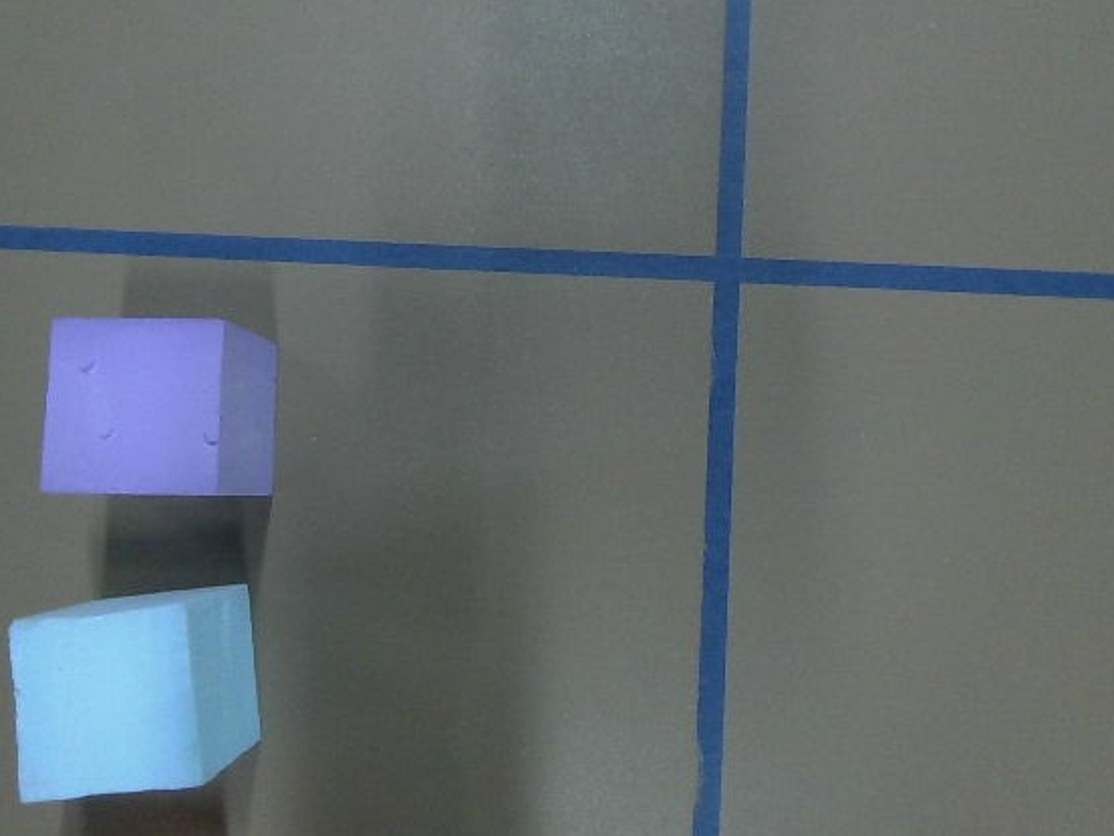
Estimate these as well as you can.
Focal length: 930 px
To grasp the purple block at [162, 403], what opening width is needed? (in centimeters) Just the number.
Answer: 8.1
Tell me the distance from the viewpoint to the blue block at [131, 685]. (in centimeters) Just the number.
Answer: 29.5
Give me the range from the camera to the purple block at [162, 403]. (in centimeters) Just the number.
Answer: 31.6
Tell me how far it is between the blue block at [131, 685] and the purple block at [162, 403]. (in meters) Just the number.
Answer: 0.092
